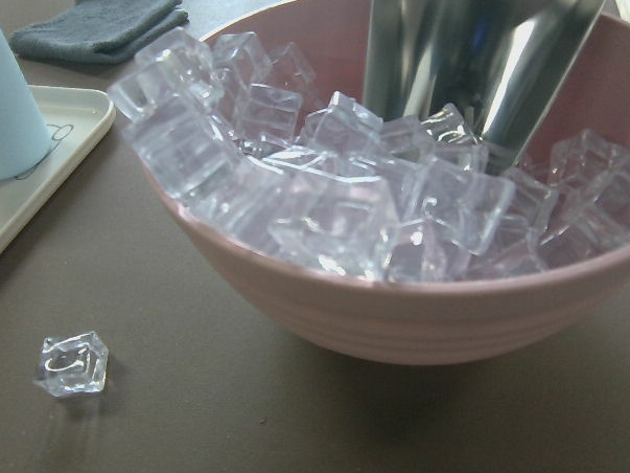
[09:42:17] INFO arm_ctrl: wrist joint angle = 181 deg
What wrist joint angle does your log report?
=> The log reports a wrist joint angle of 181 degrees.
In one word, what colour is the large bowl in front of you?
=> Pink
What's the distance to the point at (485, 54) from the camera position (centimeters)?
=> 17.8
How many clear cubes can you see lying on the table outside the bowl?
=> One cube
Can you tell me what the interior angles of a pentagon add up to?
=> The interior angles of a pentagon add up to 540 degrees.
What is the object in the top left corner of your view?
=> A folded grey cloth
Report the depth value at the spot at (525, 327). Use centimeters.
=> 12.1
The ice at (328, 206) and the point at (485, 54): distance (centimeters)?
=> 9.6
